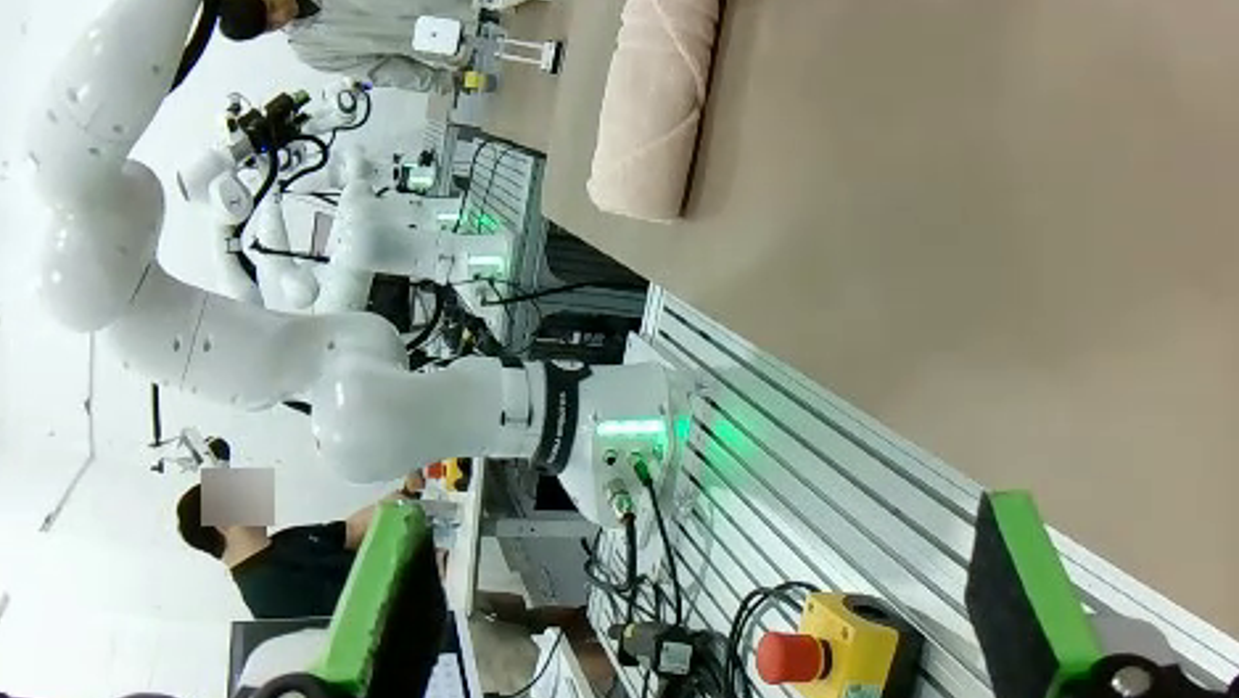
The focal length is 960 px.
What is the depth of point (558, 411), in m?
1.030
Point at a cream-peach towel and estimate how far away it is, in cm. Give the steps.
Location: (667, 72)
Edge pixels: (610, 66), (709, 84)
Size in pixels = sqrt((709 - 610)**2 + (84 - 66)**2) = 101 px
True size ~ 7.5 cm
Distance = focal length * true size / size in pixels = 960 * 7.5 / 101 = 71.3 cm
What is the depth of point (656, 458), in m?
1.029
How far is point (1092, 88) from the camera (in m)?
0.354
